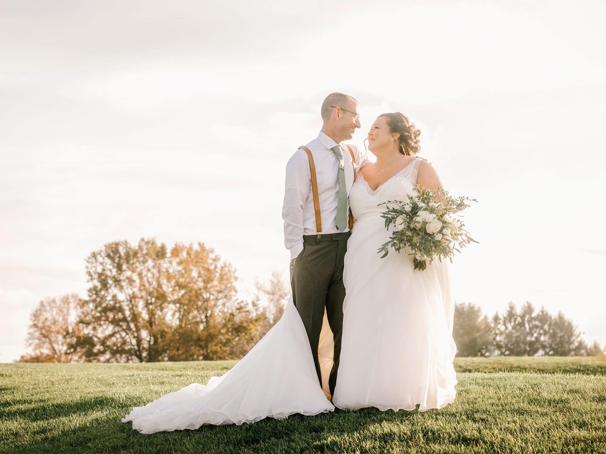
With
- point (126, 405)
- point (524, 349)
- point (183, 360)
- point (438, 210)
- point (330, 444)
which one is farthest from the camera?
point (524, 349)

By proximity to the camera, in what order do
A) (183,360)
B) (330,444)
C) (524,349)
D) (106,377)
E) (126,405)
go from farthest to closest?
1. (524,349)
2. (183,360)
3. (106,377)
4. (126,405)
5. (330,444)

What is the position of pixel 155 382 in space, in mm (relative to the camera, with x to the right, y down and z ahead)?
(-2444, 2580, 8203)

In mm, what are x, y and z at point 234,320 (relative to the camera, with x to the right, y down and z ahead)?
(-3855, 5242, 27746)

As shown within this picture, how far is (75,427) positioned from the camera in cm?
546

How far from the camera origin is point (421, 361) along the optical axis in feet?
15.7

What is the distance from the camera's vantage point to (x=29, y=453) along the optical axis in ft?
15.9

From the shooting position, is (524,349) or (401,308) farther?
(524,349)

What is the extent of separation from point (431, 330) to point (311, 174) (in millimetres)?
2028

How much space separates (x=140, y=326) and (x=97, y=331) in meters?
2.59

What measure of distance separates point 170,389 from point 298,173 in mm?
4048

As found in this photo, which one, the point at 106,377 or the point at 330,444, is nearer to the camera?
the point at 330,444

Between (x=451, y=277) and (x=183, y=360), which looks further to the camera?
(x=183, y=360)

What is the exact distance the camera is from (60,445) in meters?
4.98

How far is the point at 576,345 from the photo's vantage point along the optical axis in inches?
1304

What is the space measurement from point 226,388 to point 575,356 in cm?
1249

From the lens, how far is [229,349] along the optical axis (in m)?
28.5

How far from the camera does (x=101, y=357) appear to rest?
27.5 m

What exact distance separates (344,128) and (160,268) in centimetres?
2507

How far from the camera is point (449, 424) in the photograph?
13.8ft

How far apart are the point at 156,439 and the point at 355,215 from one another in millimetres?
2962

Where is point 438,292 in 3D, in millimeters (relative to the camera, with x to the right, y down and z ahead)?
(1436, 696, 5189)

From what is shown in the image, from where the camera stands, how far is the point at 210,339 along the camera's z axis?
2680cm
